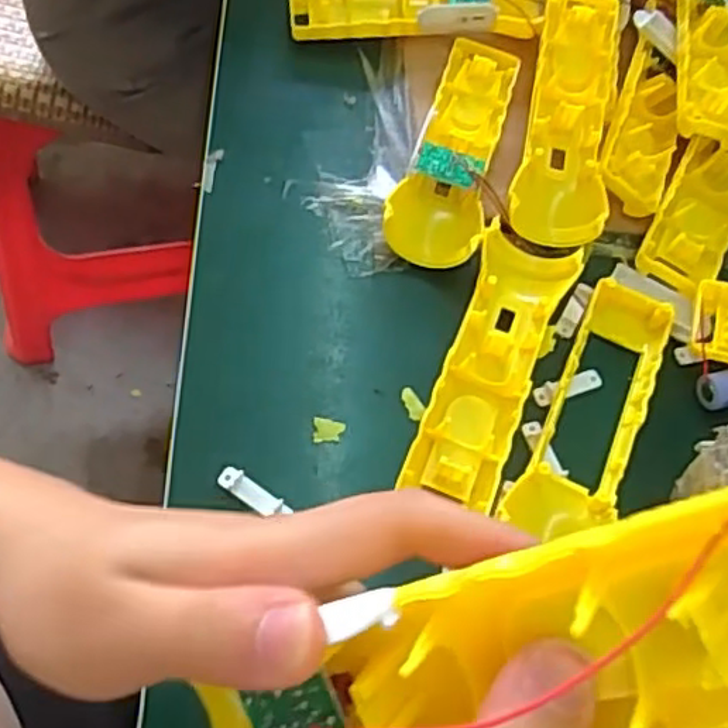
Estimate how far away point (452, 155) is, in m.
0.463
